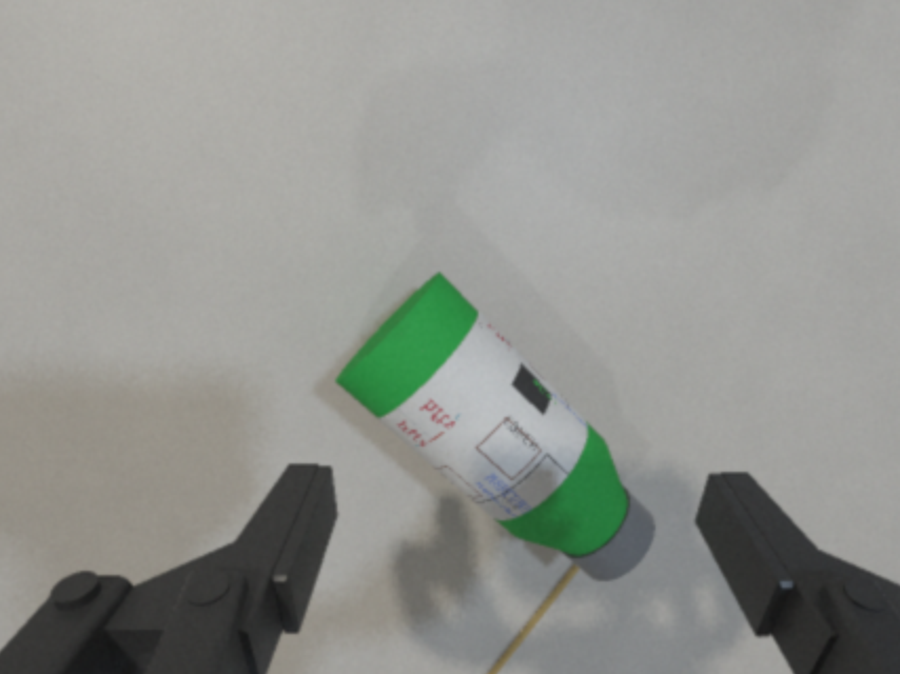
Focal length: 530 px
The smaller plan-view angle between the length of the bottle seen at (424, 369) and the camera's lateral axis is 45°.
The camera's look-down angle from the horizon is 80°.
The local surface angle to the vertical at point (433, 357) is 80°.
